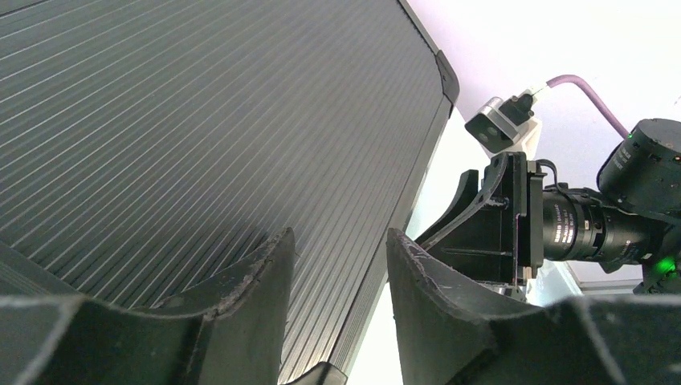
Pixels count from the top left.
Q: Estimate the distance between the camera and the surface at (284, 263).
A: 13 cm
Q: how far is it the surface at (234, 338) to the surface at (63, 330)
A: 4 cm
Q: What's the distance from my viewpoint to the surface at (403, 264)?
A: 10 cm
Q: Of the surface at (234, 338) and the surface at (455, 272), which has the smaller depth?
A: The surface at (234, 338)
